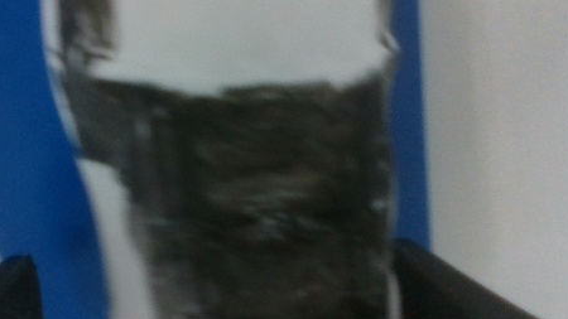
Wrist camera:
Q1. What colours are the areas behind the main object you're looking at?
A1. Blue, with pale grey-white on the right

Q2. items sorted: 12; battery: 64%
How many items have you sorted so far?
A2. I've sorted 12 items so far.

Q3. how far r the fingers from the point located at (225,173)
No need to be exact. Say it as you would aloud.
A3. Four centimetres

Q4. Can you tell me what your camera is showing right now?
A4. It's a blurry close-up of something dark greyish-brown and white against a blue area, with a pale area to the right and dark shapes at the lower edges that are probably my gripper.

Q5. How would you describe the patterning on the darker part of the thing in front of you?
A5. Mottled, with lighter patches

